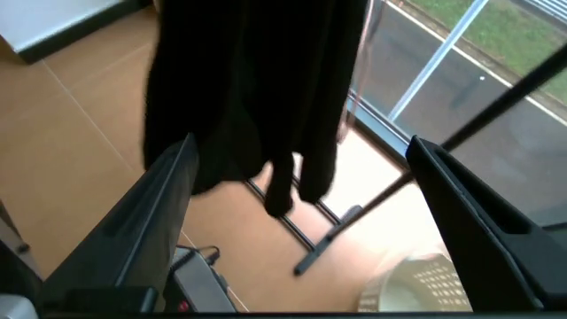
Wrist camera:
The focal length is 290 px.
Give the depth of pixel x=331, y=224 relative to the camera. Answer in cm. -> 119.7 centimetres
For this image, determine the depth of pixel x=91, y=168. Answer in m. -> 1.300 metres
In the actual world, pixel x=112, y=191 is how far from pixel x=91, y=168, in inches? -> 6.4 inches
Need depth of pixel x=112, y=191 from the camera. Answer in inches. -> 49.8 inches
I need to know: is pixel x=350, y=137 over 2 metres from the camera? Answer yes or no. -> no
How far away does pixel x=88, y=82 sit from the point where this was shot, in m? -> 1.464 metres
